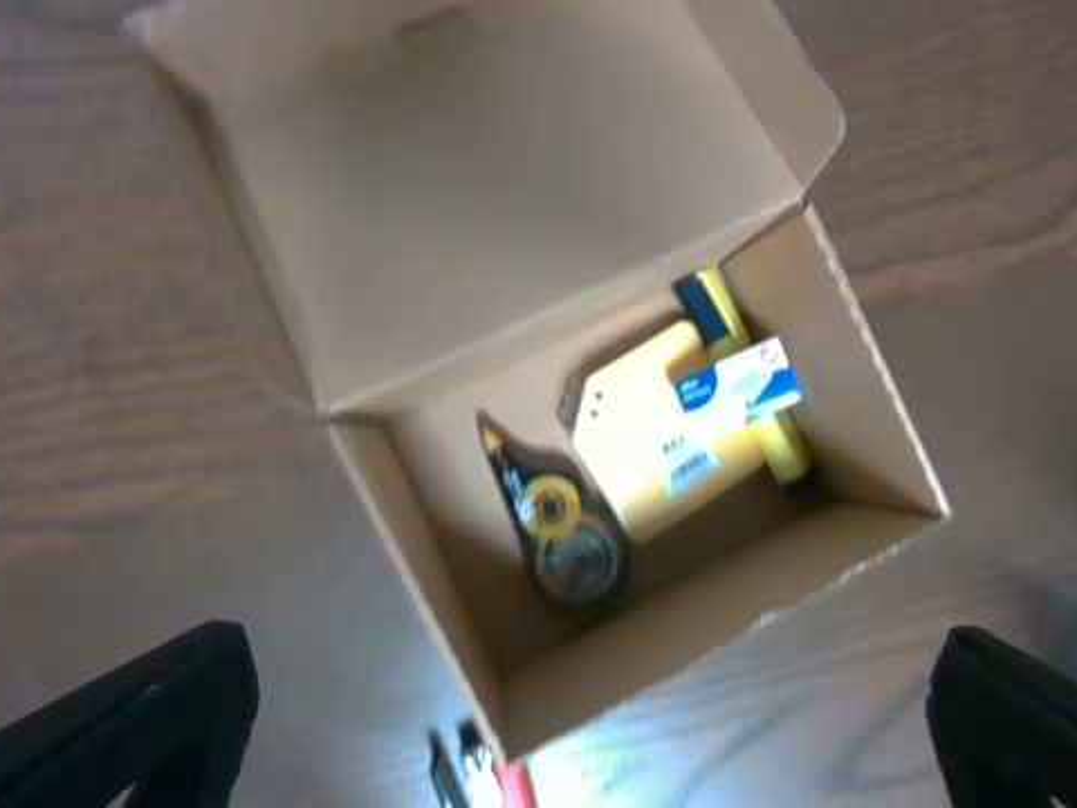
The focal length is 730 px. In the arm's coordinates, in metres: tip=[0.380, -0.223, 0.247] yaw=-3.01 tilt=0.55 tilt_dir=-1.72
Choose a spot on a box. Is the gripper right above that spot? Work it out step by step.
Box: at (474, 164)
Spot straight below the gripper: (491, 511)
Offset right in the image ≈ -0.013 m
Offset up in the image ≈ 0.132 m
Image right, in the arm's axes = (cos(yaw), sin(yaw)) = (cos(-3.01), sin(-3.01)) = (-0.991, -0.131)
Image up, in the arm's axes = (-sin(yaw), cos(yaw)) = (0.131, -0.991)
Move = offset right × image right + offset up × image up = -0.013 × (-0.991, -0.131) + 0.132 × (0.131, -0.991) = (0.030, -0.129) m
Target = tip + move = (0.380, -0.223) + (0.030, -0.129) = (0.410, -0.352) m
Length of the move = √(0.030² + (-0.129)²) = 0.132 m
Lined up (within 0.02 m)? 0.132 ≥ 0.02, so no
